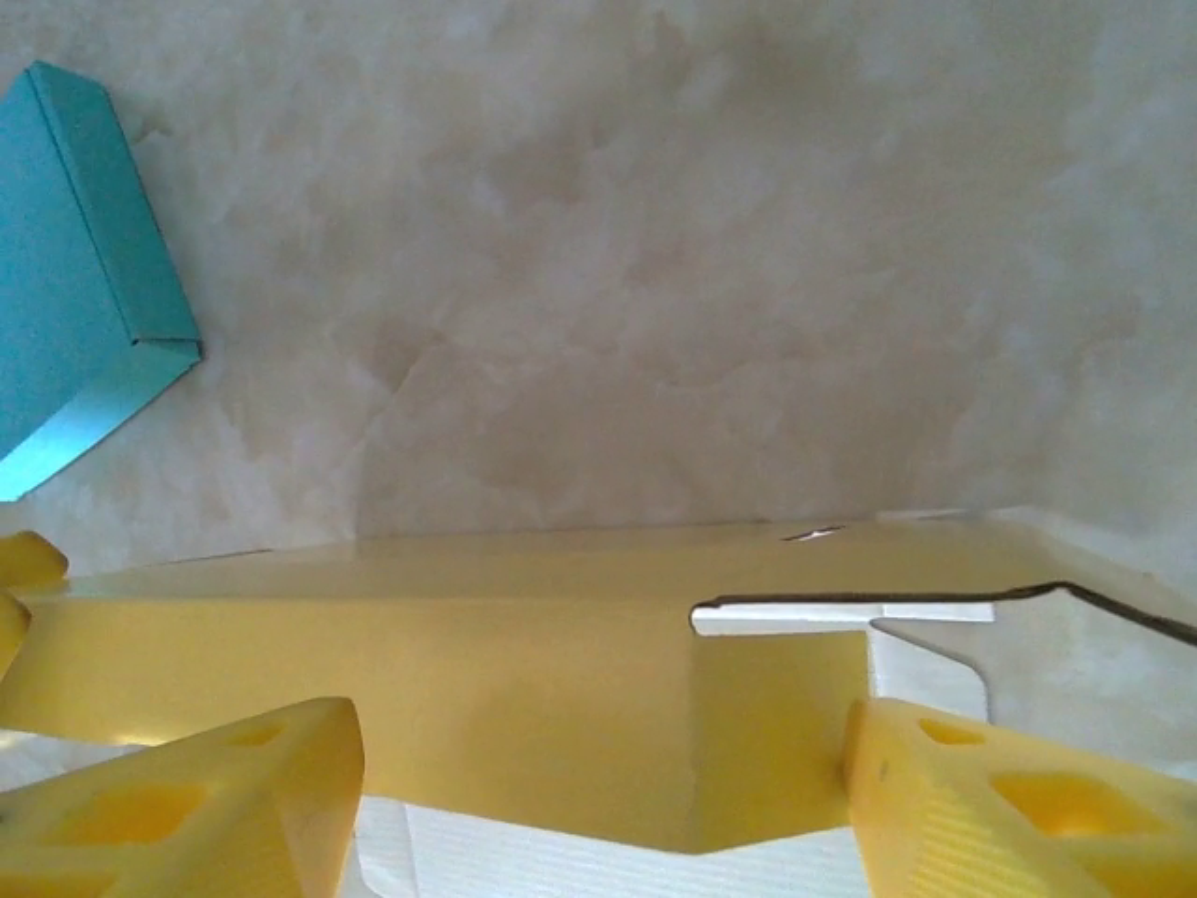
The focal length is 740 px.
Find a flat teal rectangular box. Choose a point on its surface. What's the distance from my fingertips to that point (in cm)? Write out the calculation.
Where the fingertips would meet: at (603, 735), depth ≈ 9.3 cm
Flat teal rectangular box: at (75, 264), depth ≈ 30.8 cm
Ahead = object depth − fingertip depth = 30.8 − 9.3 = 21.5 cm
Right of the fingertips ≈ -22.2 cm
Down from the fingertips ≈ -11.7 cm
Distance = √(ahead² + right² + down²) = √(21.5² + (-22.2)² + (-11.7)²) = 33.0 cm
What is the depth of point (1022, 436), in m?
0.185
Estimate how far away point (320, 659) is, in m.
0.131
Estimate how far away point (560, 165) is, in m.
0.233
